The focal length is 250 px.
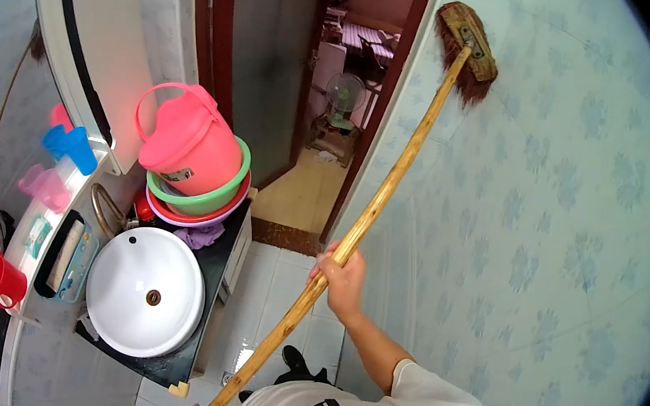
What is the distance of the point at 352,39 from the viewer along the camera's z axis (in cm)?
348.5

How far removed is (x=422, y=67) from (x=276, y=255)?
1.472 m

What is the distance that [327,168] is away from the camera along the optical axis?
81.95 inches

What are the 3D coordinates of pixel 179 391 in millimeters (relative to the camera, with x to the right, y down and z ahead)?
(-415, 558, 495)

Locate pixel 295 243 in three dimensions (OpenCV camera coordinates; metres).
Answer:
(-0.215, 0.303, 1.866)

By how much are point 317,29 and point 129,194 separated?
4.138ft

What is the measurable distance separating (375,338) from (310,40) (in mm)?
1413

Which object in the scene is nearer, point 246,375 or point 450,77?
point 246,375

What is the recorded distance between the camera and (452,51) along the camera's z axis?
0.557m

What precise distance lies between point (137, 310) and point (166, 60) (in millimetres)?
930

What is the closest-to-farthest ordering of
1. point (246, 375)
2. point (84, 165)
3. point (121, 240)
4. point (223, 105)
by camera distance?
point (246, 375) < point (84, 165) < point (121, 240) < point (223, 105)

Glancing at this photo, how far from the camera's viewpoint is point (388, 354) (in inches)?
14.99

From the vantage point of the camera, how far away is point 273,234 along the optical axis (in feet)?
5.752

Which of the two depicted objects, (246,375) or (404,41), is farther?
(404,41)

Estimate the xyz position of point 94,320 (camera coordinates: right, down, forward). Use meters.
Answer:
(-0.739, 0.378, 0.490)

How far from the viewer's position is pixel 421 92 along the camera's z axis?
73.4 centimetres

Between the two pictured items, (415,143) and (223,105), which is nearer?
(415,143)

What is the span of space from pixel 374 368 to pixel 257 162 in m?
1.385

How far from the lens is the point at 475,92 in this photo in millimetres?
646

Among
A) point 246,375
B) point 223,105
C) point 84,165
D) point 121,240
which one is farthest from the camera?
point 223,105

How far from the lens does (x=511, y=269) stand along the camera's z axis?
1.414 ft

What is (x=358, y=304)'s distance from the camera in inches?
15.12

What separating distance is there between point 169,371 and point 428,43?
126.8cm
